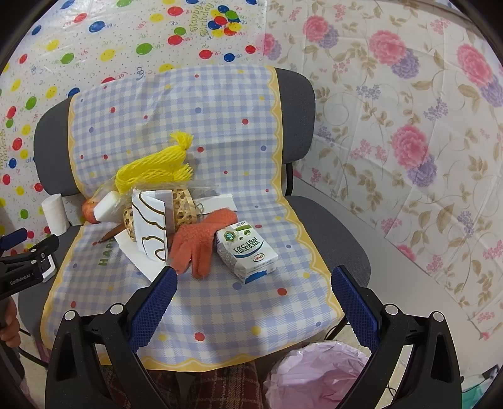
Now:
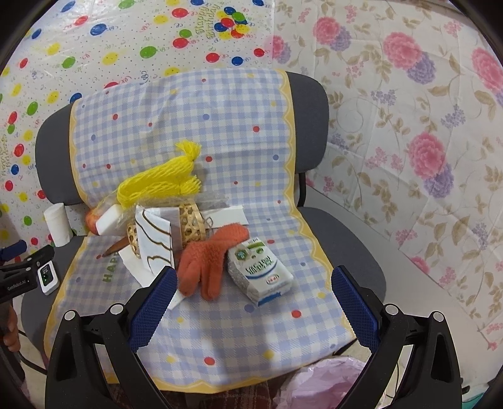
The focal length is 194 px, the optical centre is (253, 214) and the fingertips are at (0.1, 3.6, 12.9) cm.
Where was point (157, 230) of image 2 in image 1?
[152, 211]
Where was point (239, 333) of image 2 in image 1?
[227, 310]
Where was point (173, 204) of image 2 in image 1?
[166, 188]
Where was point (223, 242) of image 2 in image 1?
[212, 225]
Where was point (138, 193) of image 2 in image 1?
[134, 178]
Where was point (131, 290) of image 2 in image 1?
[126, 271]
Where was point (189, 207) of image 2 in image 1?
[182, 192]
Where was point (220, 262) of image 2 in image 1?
[210, 242]
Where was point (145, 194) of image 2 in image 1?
[141, 180]
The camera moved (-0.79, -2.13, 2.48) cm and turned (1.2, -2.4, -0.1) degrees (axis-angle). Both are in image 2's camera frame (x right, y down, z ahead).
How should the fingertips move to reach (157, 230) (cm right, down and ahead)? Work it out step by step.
Match in image 1: (152, 211)
Lens distortion: too large to triangulate
Estimated depth ≈ 23.6 cm
Right of the camera ≈ -12.9 cm
Down from the camera ≈ 2.2 cm
From the fingertips = (right, down, depth) - fingertips = (-12.9, 2.2, 23.6) - (0.1, 3.6, 12.9) = (-13.0, -1.4, 10.7) cm
Between the fingers? no
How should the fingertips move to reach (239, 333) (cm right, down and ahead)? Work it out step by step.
Match in image 1: (227, 310)
Lens distortion: too large to triangulate
Estimated depth ≈ 23.8 cm
Right of the camera ≈ -2.0 cm
Down from the camera ≈ 16.9 cm
From the fingertips = (right, down, depth) - fingertips = (-2.0, 16.9, 23.8) - (0.1, 3.6, 12.9) = (-2.1, 13.3, 10.9) cm
Between the fingers? no
